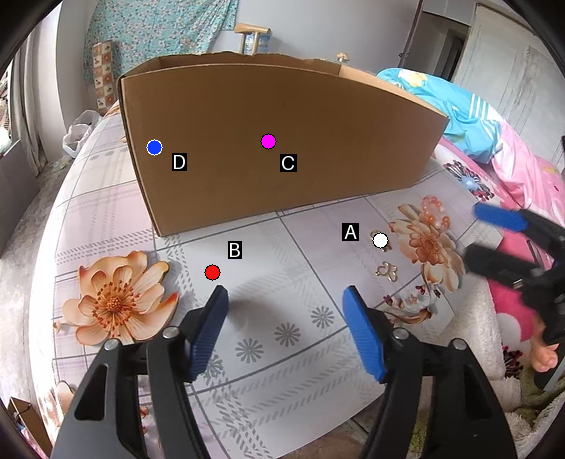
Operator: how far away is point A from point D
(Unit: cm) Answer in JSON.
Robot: {"result_cm": 18.4}
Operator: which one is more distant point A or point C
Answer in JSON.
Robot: {"result": "point A"}
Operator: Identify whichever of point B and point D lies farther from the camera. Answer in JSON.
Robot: {"result": "point B"}
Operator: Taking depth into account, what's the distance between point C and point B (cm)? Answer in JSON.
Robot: {"result_cm": 9.0}
